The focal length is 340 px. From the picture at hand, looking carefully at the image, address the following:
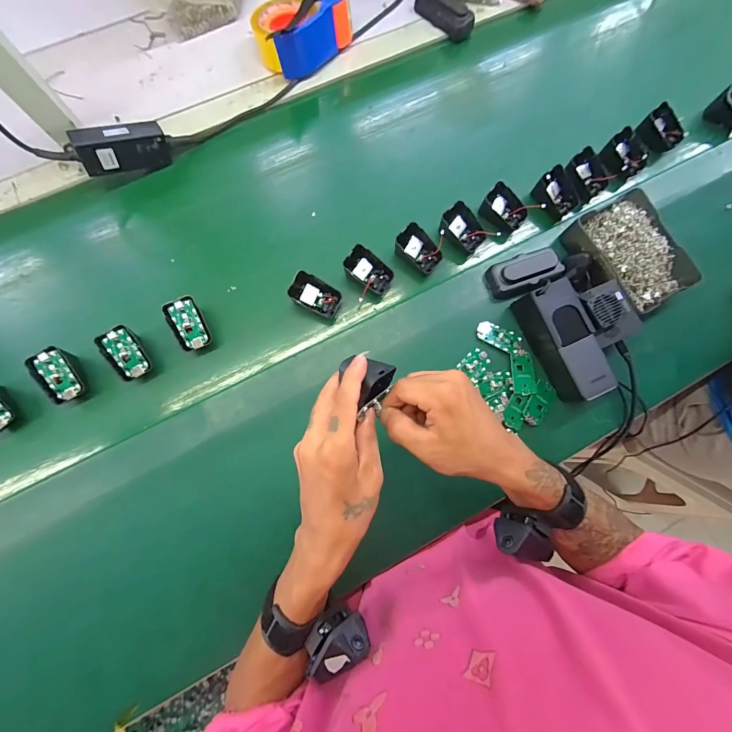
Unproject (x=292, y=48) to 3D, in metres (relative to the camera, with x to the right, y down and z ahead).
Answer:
(-0.118, -0.510, 0.538)

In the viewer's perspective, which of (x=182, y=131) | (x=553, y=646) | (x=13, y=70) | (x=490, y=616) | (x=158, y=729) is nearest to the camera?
(x=553, y=646)

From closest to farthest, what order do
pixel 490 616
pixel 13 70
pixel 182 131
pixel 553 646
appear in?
pixel 553 646, pixel 490 616, pixel 13 70, pixel 182 131

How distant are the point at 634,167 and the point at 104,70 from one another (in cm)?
89.9

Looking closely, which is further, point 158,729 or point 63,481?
point 158,729

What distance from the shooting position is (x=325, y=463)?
0.24 m

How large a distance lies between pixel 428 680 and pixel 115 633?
1.367ft

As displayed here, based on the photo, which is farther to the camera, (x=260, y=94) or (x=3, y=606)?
(x=260, y=94)

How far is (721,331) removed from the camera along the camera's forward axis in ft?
1.73

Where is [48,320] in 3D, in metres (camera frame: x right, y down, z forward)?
(-0.444, -0.063, 0.469)

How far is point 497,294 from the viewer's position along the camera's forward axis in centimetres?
48.1

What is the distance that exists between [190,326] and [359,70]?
0.53m

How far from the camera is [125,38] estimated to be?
1.939 feet

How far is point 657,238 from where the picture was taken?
466mm

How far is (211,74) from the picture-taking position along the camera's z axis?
571mm

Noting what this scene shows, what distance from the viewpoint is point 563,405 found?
0.46 m

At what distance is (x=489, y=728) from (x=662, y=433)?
67.0 centimetres

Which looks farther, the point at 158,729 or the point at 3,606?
the point at 158,729

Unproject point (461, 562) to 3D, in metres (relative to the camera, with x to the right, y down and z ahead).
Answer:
(0.100, 0.206, 0.352)

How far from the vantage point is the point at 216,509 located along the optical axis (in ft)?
1.44

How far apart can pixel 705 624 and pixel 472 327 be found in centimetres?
35.3

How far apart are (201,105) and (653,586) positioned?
0.84 m

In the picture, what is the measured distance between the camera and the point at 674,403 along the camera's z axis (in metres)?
0.60
